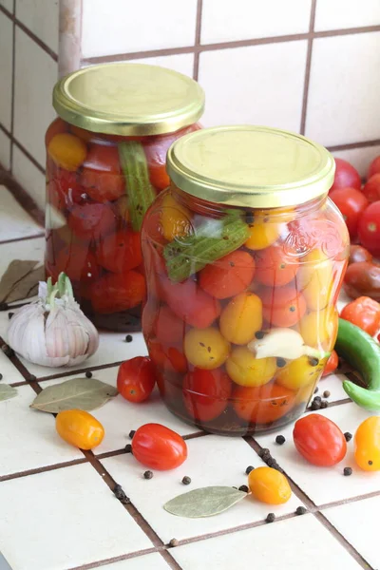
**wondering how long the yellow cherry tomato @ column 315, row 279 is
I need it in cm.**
3.0 centimeters

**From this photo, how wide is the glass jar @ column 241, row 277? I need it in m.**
0.097 meters

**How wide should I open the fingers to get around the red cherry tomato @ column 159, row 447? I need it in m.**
0.022 meters

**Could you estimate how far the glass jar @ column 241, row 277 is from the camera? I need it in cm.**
76.2 centimeters

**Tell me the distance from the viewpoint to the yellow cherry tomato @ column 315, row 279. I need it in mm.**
776 millimeters

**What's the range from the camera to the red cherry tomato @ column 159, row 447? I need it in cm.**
77.2 centimeters

